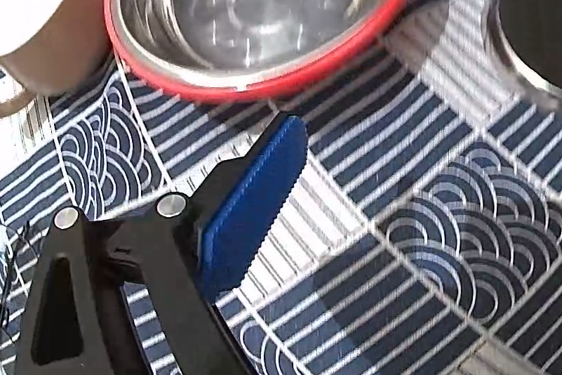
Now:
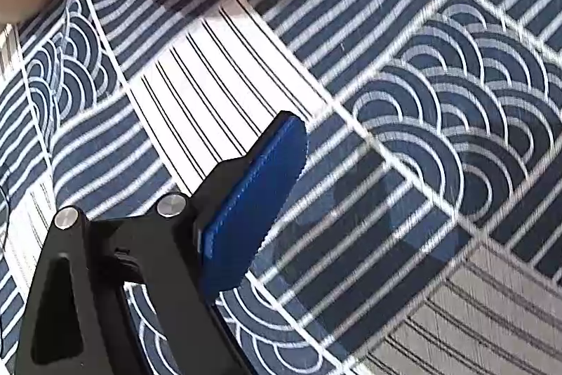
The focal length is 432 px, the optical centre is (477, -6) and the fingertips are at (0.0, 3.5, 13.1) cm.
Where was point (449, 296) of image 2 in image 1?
out of view
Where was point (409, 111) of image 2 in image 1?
[433, 236]
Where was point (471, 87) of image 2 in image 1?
[486, 220]
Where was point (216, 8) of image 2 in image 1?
[259, 126]
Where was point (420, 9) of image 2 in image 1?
[446, 150]
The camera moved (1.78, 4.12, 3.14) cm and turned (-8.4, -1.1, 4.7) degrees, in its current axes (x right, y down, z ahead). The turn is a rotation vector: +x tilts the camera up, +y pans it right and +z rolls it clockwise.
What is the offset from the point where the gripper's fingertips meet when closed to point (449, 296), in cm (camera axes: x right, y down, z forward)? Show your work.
In image 1: out of view, so can't triangulate
Estimated depth ≈ 12.3 cm
Right of the camera ≈ -1.0 cm
Down from the camera ≈ 10.5 cm
Offset = (right, down, depth) − fingertips = (-1.0, 10.5, 12.3) − (0.0, 3.5, 13.1) = (-1.0, 7.0, -0.8) cm
Is that point where the fingertips would close? no
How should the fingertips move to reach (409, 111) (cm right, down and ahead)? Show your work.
In image 1: (433, 236)
Lens distortion: significant, but it mostly cancels in the depth
Corrected for the turn = (433, 236) rotated by (8.4, 1.1, -4.7) degrees = (460, 161)
Parallax in x = 460 − 409 = 51 px
Pixels from centre = 460 − 477 = -17 px
Depth = (focal length × move right − pixels from centre × move ahead) ÷ parallax = (432 × 1.78 − (-17) × 3.14) ÷ 51 = (768.96 − (-53.38)) ÷ 51 = 822.34 ÷ 51 = 16.1 cm
Right of the camera ≈ -2.6 cm
Down from the camera ≈ 4.5 cm
Offset = (right, down, depth) − fingertips = (-2.6, 4.5, 16.1) − (0.0, 3.5, 13.1) = (-2.6, 1.0, 3.0) cm
Is that point where the fingertips would close? no
